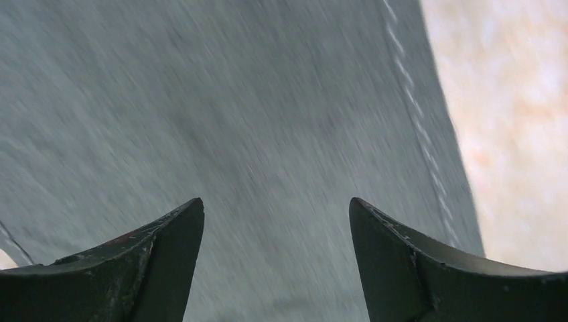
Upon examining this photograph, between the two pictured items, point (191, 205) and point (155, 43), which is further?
point (155, 43)

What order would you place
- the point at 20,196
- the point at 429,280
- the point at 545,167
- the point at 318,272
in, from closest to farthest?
the point at 429,280 < the point at 545,167 < the point at 318,272 < the point at 20,196

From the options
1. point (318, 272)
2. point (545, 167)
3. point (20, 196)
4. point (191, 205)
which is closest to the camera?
point (191, 205)

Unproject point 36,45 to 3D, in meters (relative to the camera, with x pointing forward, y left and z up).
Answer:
(0.246, 0.213, 0.100)

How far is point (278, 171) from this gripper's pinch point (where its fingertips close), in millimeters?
103

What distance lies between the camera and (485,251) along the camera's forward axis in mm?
246

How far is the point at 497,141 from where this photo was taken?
8.41 inches

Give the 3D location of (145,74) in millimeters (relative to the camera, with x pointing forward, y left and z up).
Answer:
(239, 115, 73)

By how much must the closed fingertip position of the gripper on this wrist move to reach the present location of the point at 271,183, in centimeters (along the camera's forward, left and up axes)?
(10.7, 0.7, 0.2)

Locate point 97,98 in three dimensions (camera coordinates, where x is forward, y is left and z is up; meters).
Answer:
(0.254, 0.166, 0.057)

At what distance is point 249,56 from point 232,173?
0.100 m

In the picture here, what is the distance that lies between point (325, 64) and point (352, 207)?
11.9cm

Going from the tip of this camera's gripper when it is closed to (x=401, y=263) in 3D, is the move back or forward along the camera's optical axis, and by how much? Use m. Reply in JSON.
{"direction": "back", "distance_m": 0.064}

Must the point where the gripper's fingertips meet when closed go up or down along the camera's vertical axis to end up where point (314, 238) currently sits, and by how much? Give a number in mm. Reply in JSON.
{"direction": "down", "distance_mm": 50}

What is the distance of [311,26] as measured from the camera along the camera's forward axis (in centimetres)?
20.7

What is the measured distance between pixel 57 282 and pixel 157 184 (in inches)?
9.42

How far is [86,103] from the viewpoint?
258 mm

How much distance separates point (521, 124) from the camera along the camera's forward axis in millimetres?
207

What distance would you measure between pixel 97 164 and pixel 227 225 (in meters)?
0.139

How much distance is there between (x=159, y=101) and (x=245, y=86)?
78mm

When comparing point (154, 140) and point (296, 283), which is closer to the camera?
point (154, 140)

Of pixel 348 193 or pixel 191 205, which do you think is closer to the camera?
pixel 191 205

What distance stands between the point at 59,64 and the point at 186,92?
11.8cm

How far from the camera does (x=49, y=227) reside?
320 millimetres

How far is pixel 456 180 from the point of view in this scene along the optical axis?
229 mm

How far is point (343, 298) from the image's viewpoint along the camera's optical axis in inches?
11.35

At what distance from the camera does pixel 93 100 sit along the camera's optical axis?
25.6 centimetres
